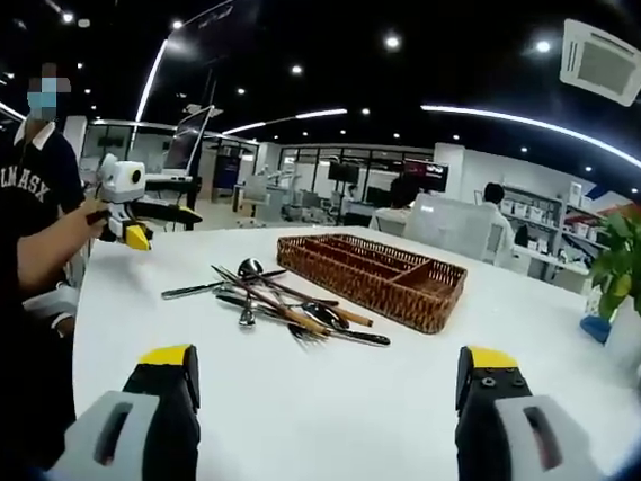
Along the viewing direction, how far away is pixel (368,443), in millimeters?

approx. 127 millimeters

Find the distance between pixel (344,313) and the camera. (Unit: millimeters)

approx. 324 millimeters

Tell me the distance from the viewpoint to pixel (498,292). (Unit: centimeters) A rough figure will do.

approx. 48 centimeters

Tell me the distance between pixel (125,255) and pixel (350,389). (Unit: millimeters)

approx. 558 millimeters

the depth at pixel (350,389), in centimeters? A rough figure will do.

approx. 19 centimeters

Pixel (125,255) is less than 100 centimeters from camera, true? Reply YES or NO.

YES

